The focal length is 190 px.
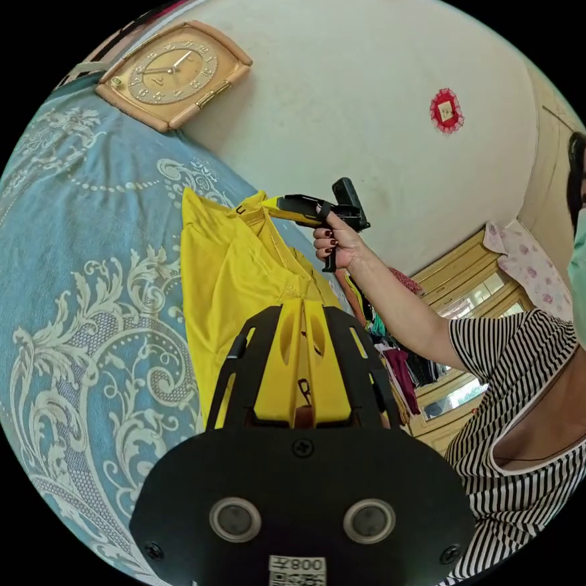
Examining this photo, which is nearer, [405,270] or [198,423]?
[198,423]

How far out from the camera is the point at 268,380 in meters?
0.071

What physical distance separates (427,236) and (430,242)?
0.427 feet

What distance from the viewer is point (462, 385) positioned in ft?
3.824

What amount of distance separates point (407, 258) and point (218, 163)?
5.584 ft

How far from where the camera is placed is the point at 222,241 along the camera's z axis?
0.345 metres

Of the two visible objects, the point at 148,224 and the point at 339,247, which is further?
the point at 339,247

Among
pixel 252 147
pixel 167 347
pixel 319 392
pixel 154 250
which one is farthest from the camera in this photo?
pixel 252 147

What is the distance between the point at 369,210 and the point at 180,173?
1.025 metres

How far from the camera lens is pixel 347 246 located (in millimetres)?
322

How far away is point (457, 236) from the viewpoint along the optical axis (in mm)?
1426

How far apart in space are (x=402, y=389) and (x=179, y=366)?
93.0 cm

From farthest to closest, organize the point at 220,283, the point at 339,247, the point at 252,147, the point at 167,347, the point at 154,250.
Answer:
the point at 252,147
the point at 339,247
the point at 220,283
the point at 154,250
the point at 167,347

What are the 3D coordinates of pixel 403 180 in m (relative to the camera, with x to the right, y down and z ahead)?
(0.638, -0.679, 0.879)

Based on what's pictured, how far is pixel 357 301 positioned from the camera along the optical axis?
3.308 feet

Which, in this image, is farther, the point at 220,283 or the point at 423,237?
the point at 423,237

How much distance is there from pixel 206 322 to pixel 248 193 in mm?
613

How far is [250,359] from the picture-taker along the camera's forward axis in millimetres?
80

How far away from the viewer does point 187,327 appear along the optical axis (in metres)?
0.207

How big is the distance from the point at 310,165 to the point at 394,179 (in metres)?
0.506

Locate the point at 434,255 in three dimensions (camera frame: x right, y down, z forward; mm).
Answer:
(1492, -428, 1633)

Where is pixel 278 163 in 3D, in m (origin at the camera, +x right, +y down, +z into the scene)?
(-0.072, -0.580, 0.729)

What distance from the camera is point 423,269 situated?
1777 millimetres
